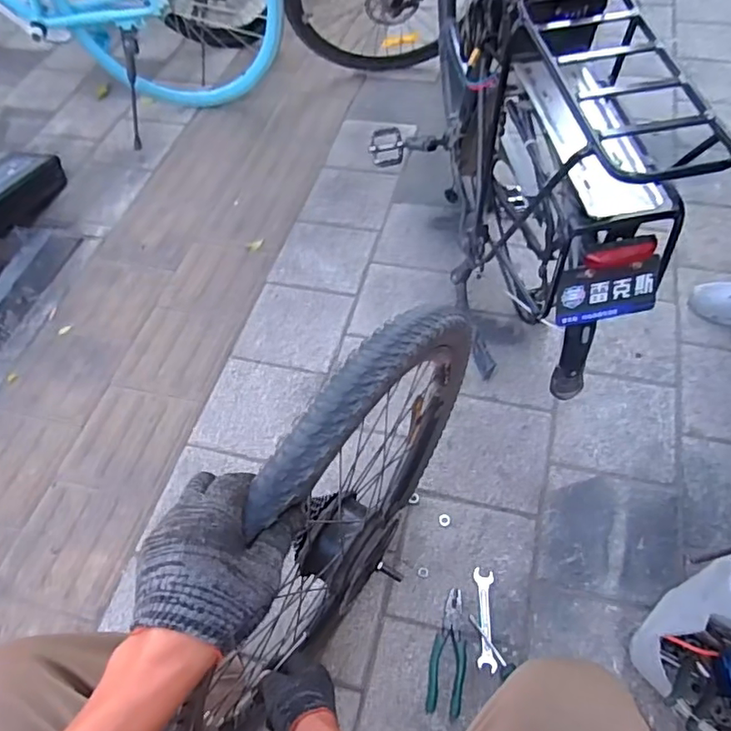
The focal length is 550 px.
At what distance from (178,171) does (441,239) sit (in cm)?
85.0

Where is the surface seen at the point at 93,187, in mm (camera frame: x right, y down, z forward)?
(-813, -514, 1721)

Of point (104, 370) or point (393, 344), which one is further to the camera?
point (104, 370)

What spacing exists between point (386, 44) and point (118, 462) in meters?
1.58

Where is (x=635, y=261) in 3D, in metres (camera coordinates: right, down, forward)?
(0.387, -0.141, 0.819)

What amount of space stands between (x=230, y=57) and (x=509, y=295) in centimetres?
141.7

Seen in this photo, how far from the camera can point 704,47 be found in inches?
80.05

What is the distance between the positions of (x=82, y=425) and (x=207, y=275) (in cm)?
49.9

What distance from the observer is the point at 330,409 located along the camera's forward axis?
433 mm

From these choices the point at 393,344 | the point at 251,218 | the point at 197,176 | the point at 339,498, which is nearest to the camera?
the point at 393,344

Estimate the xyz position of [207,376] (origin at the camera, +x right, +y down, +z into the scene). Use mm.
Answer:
(-364, 34, 1263)

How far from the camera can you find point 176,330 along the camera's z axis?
1354 millimetres

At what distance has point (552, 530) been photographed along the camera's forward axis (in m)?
1.00

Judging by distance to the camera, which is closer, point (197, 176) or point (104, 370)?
point (104, 370)

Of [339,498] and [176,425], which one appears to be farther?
[176,425]

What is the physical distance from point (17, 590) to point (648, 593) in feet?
3.77

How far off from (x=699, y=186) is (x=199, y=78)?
65.07 inches

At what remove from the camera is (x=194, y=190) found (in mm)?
1712

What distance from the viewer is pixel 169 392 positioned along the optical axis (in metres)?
1.24

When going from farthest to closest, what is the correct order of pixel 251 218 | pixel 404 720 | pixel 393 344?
pixel 251 218
pixel 404 720
pixel 393 344

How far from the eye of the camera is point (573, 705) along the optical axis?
1.369 feet

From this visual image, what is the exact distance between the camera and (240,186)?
1.70 meters

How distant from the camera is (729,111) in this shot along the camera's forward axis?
180.6 centimetres
